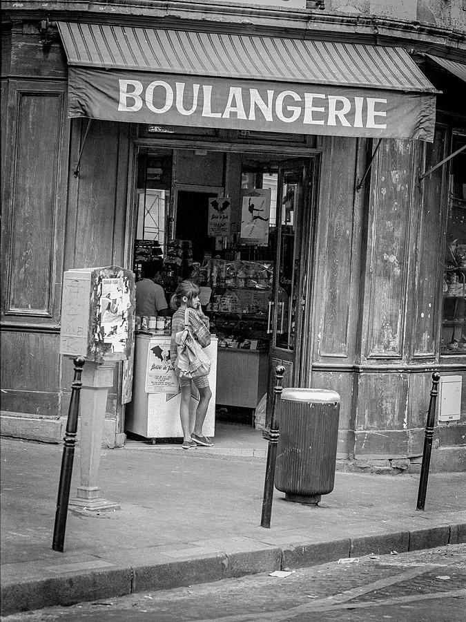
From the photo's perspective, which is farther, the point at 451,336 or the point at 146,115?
the point at 451,336

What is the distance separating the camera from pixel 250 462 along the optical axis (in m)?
10.6

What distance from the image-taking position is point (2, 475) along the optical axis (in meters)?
8.50

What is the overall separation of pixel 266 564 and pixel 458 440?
18.3 ft

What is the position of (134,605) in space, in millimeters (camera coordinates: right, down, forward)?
(-588, 1761, 5797)

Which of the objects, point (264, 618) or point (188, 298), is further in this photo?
point (188, 298)

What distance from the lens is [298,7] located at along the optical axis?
33.9ft

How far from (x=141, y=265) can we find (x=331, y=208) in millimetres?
3917

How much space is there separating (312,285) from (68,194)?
2835 millimetres

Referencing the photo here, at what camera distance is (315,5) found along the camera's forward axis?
34.1ft

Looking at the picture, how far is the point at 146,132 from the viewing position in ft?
34.4

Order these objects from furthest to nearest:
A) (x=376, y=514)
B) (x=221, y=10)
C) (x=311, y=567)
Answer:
1. (x=221, y=10)
2. (x=376, y=514)
3. (x=311, y=567)

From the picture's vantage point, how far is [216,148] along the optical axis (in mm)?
10695

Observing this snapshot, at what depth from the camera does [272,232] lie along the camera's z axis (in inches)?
542

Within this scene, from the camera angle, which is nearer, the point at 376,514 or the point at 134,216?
the point at 376,514

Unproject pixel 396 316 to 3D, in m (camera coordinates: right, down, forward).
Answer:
(1.85, 0.06, 10.92)

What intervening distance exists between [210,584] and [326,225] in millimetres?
5240

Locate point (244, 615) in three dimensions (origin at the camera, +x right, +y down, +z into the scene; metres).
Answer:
(0.07, 1.79, 5.69)

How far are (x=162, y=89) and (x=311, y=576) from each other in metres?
4.87

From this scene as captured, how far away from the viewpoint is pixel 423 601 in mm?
6246

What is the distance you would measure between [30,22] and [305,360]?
4699 mm

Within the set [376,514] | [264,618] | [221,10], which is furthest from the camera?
[221,10]

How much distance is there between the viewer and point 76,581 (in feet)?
18.7
